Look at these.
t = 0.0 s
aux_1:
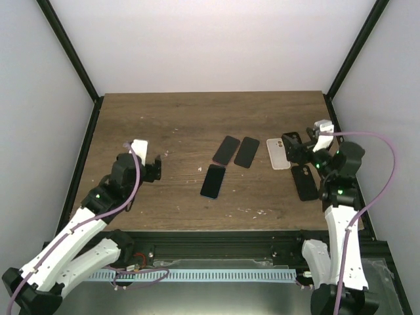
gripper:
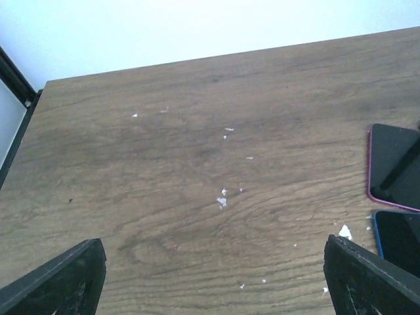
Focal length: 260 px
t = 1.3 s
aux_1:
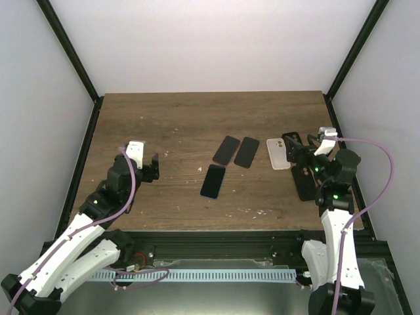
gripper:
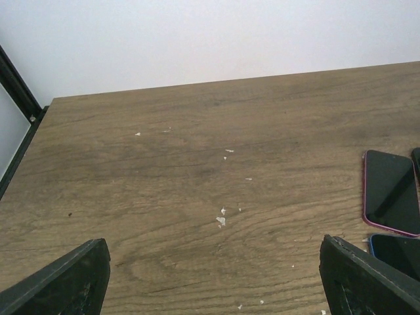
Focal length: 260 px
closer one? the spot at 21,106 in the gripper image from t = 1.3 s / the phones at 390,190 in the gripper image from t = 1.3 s The phones at 390,190 in the gripper image from t = 1.3 s.
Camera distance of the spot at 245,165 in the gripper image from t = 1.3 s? 43.9 cm.
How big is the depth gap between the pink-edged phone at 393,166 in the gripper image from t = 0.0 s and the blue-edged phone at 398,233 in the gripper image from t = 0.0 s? 5.7 cm.
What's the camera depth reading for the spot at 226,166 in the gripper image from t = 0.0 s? 40.3 cm.
